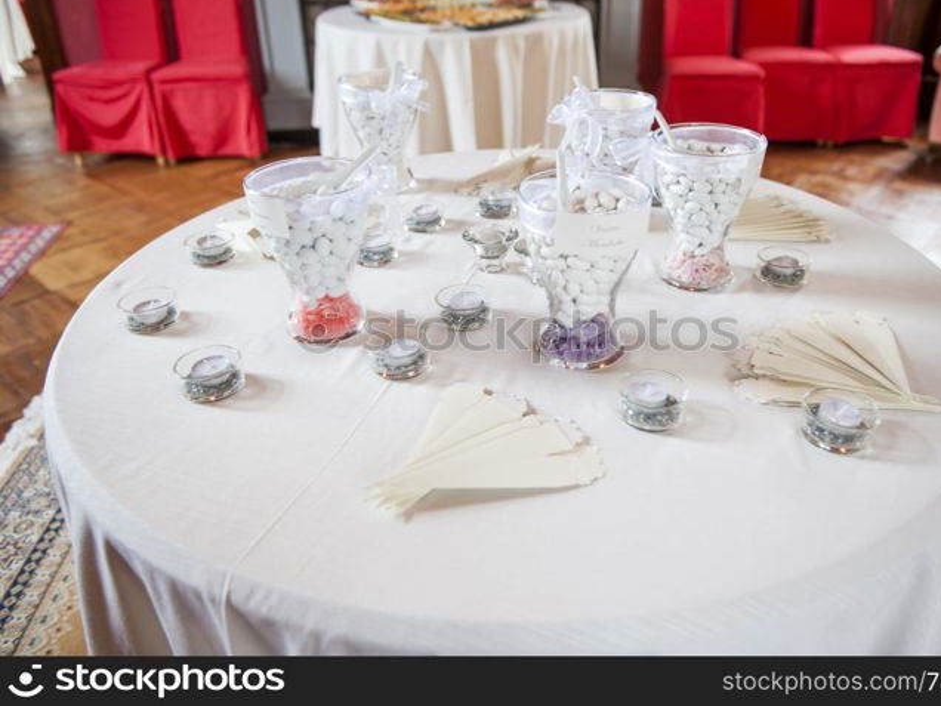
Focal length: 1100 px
Camera-to-glass votive candle holder near (x=839, y=419) range? Round it. about 98 cm
Edge to edge, how wide is the glass votive candle holder near (x=839, y=419)? Round it. about 6 cm
